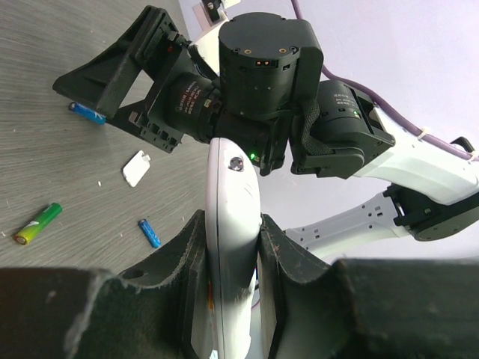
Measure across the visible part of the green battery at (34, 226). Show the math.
Physical size ~ 4.3 cm
Edge pixels: (18, 242), (59, 204)
Size in the image = sqrt((59 - 18)**2 + (242 - 204)**2) = 56 px
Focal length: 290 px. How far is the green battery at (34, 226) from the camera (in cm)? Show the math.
Depth = focal length * physical size / size in the image = 290 * 4.3 / 56 = 22.3 cm
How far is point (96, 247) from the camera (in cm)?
28.8
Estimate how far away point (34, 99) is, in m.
0.262
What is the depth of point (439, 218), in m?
0.377
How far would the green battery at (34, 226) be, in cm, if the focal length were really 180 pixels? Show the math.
Depth = focal length * physical size / size in the image = 180 * 4.3 / 56 = 13.8 cm
